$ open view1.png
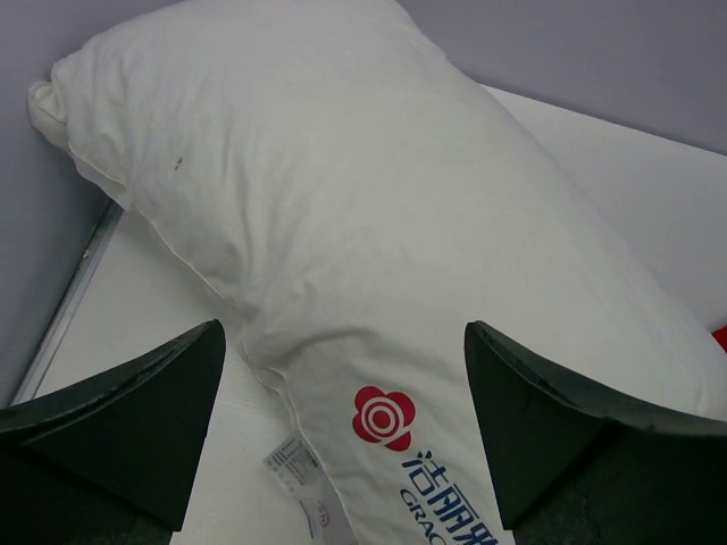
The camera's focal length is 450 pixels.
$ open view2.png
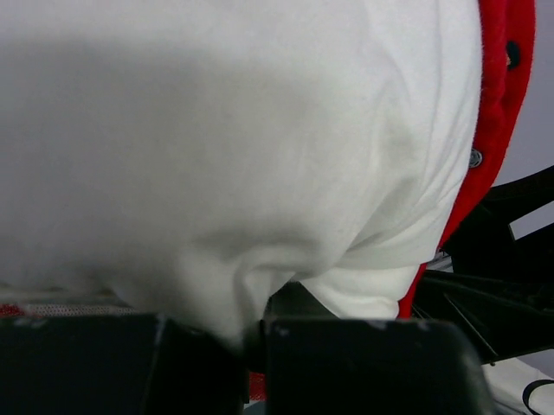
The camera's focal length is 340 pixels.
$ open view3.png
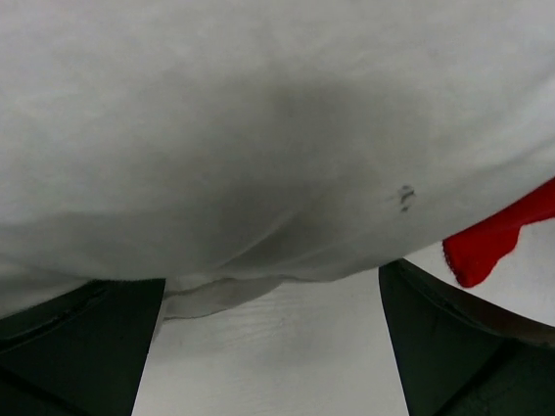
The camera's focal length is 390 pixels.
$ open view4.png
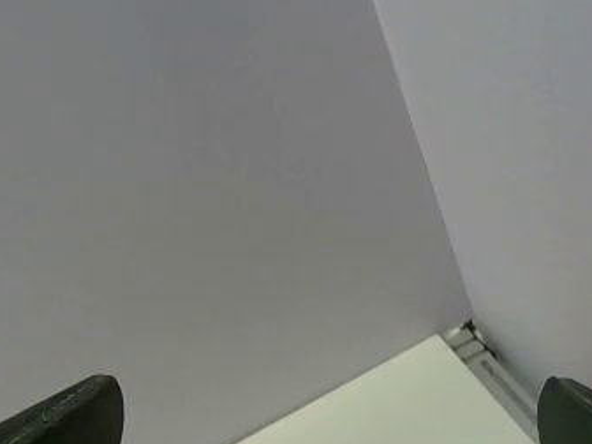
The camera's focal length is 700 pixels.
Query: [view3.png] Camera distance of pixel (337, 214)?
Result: Approx. 114 mm
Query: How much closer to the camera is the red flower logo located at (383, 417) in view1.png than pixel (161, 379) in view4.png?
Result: 571 mm
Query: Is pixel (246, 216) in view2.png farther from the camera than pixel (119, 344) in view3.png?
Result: No
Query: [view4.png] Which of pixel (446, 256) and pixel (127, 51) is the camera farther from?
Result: Pixel (446, 256)
